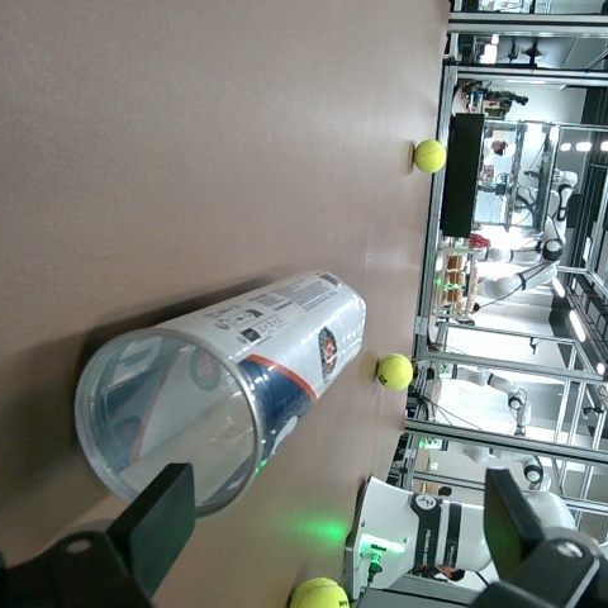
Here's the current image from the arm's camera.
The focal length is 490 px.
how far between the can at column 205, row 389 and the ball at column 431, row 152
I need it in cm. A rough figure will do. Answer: Approximately 84 centimeters
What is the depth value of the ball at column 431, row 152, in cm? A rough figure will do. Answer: Approximately 99 centimeters
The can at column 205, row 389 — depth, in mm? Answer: Approximately 255 millimeters
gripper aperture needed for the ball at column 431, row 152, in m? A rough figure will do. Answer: Approximately 0.06 meters
